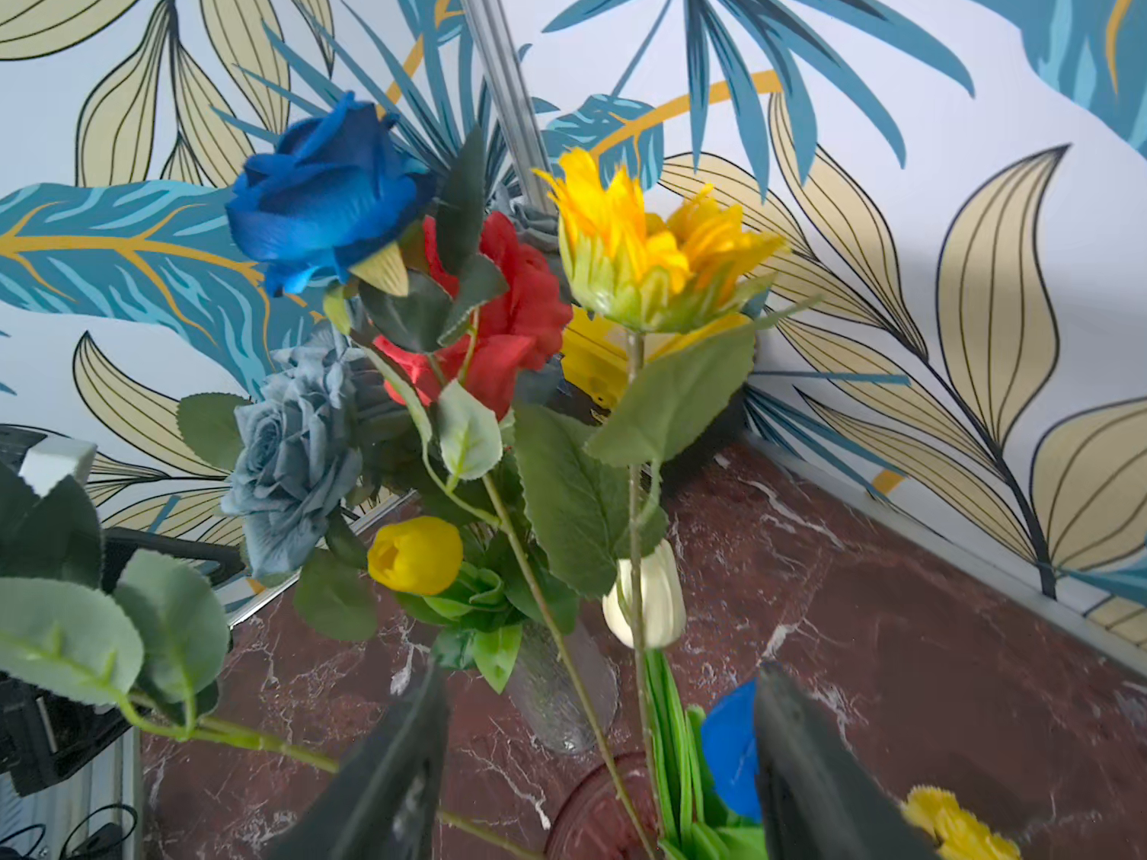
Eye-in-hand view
Quick one: is the yellow tulip bud at <414, 554> under 1.1 inches wide?
Answer:
no
Can you tell how far the tall yellow sunflower at <650, 247> is from the camera, in inches?
Answer:
about 5.5 inches
How far apart are the yellow tulip bud at <414, 554> and the tall yellow sunflower at <650, 247> in real space, point to point, in inches?
Answer:
about 6.3 inches
I'd like the distance from the camera to the yellow tulip bud at <414, 554>. Give it in inches.
Answer:
about 8.7 inches
